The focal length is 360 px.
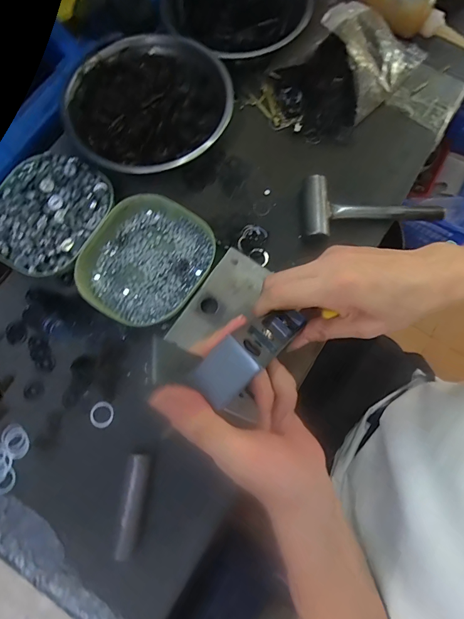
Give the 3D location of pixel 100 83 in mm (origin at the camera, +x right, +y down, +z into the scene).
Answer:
(-162, -278, 441)

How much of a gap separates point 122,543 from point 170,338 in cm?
20.2

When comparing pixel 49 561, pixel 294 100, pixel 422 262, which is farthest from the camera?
pixel 294 100

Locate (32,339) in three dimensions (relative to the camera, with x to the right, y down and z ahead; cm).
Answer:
(-23.1, 3.5, 41.6)

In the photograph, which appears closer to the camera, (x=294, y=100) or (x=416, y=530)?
(x=416, y=530)

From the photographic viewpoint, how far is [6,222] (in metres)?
0.417

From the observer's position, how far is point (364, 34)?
458 millimetres

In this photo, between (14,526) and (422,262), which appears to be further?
(14,526)

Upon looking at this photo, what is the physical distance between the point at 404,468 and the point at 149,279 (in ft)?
1.108

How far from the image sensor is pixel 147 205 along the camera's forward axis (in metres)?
0.439

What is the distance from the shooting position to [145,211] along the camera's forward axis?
0.451m

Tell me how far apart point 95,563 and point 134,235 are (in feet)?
1.166

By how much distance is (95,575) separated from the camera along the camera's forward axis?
35.5 cm

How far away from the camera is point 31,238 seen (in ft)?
1.370

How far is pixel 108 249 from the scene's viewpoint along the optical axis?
439mm

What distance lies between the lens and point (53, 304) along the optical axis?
42.6 centimetres

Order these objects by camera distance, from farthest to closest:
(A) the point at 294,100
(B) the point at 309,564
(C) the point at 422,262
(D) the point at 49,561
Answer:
(A) the point at 294,100 → (D) the point at 49,561 → (C) the point at 422,262 → (B) the point at 309,564

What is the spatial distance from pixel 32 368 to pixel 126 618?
26.9 cm

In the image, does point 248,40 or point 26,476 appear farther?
point 248,40

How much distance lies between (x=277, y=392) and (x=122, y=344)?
0.218m

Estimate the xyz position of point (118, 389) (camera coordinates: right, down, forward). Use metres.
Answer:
(-0.127, 0.089, 0.400)

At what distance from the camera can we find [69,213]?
429 mm

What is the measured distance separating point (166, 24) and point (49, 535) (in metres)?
0.622
